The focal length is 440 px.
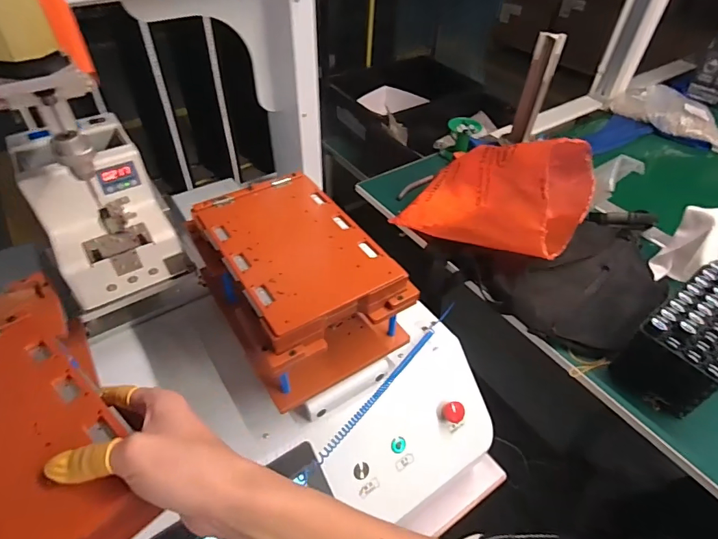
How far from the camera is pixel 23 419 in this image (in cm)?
31.3

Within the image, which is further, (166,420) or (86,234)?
(86,234)

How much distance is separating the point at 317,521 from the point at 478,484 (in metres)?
0.492

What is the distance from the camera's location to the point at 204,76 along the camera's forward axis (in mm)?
1562

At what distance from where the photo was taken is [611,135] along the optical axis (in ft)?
3.366

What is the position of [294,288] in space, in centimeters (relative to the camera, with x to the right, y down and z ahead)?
(-7.0, 2.0, 47.7)

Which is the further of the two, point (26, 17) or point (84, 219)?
point (84, 219)

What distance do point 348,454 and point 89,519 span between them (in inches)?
13.71

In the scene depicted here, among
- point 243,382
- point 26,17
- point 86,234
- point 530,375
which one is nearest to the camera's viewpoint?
point 26,17

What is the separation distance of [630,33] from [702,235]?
71.9cm

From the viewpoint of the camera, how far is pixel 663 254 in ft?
2.305

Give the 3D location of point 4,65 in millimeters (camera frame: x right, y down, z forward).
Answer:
(-294, -169, 364)

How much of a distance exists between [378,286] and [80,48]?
0.370 m

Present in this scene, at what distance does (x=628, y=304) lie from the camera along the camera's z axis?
662mm

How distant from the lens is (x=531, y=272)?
64.5cm

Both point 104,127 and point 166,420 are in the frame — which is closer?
point 166,420

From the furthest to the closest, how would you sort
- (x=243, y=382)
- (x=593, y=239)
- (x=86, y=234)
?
(x=593, y=239)
(x=243, y=382)
(x=86, y=234)

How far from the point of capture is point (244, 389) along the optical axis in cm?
58.8

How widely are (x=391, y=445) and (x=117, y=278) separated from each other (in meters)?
0.408

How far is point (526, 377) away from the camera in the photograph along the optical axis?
116.7 centimetres

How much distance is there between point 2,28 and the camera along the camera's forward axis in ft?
1.115

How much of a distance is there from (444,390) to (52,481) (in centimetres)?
47.0

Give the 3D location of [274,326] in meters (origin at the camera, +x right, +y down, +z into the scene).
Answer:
(-0.085, 0.057, 0.440)
